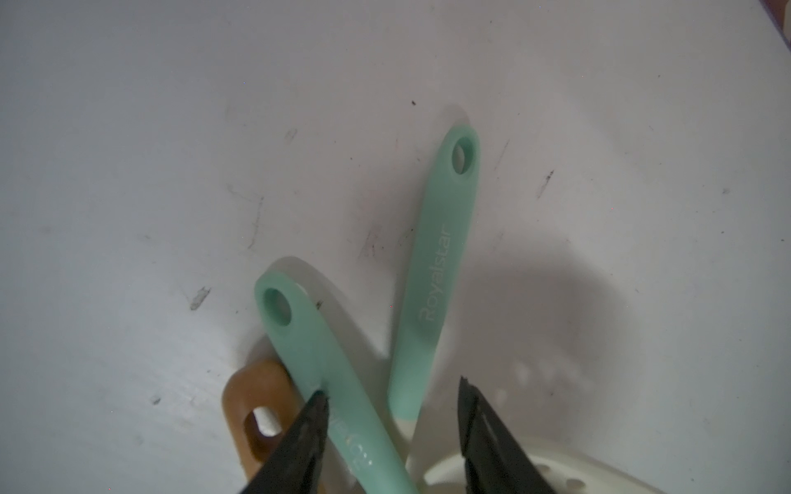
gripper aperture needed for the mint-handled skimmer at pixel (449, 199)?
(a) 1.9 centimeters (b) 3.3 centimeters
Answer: (a)
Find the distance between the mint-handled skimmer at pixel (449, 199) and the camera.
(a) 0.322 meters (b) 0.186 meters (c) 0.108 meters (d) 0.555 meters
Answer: (c)
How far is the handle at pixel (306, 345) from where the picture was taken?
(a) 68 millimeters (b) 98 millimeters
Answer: (b)
